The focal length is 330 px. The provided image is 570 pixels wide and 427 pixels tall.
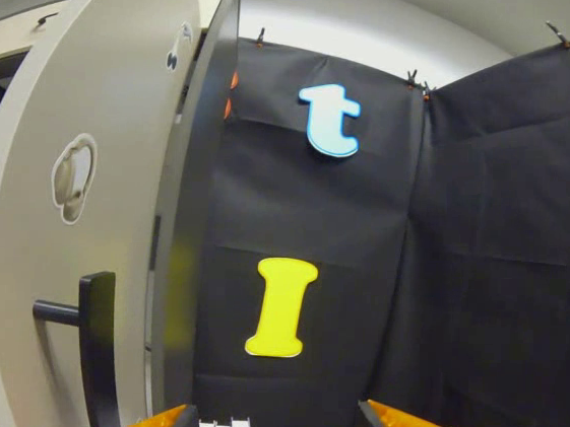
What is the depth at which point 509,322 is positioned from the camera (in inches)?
20.14

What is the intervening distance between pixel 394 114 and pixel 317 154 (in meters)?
0.347

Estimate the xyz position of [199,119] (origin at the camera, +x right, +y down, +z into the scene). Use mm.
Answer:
(-106, -140, 386)

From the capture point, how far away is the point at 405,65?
3.503 feet

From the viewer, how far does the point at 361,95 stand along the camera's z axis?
97.7 cm

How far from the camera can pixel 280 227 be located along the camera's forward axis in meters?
0.822

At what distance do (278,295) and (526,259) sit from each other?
599 mm

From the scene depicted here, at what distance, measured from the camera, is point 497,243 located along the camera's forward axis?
604mm

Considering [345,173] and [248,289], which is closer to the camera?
[248,289]

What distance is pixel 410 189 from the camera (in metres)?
0.940

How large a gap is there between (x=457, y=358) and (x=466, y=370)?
45 mm

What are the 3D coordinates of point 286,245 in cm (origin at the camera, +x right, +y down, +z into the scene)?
(0.3, 9.3, 81.8)

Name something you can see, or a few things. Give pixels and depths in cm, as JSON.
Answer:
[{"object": "black cloth wall", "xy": [537, 243], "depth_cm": 50.3}]

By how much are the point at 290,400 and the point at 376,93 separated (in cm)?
112.7

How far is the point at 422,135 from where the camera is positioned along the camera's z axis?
955mm

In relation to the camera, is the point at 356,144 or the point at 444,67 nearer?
the point at 356,144

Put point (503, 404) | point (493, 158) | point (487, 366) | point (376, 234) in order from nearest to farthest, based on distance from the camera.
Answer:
point (503, 404) < point (487, 366) < point (493, 158) < point (376, 234)

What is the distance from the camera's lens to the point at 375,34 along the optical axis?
3.560ft
